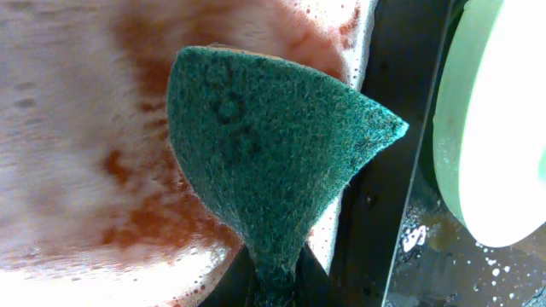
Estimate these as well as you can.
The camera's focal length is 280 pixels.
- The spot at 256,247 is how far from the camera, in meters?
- The depth is 0.07 m.
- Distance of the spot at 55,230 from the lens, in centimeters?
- It's about 8 cm away.
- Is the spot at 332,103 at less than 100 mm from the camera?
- yes
